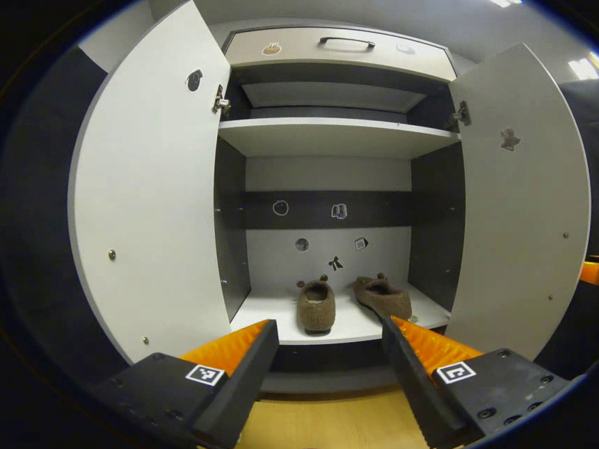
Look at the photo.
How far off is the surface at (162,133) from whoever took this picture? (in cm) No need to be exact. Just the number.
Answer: 19
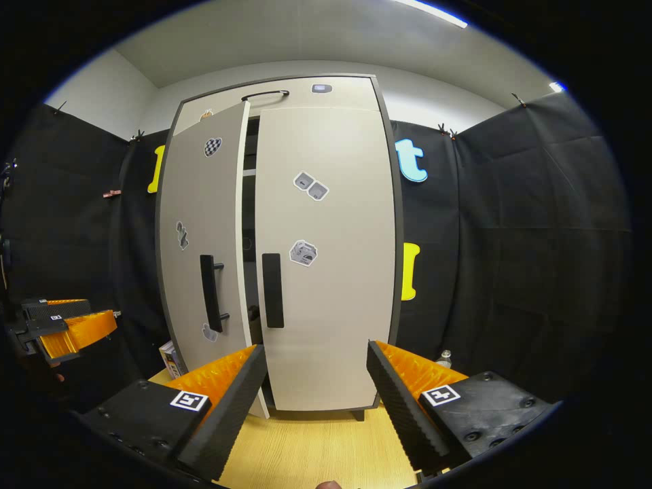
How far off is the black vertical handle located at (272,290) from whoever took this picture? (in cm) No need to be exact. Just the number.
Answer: 37
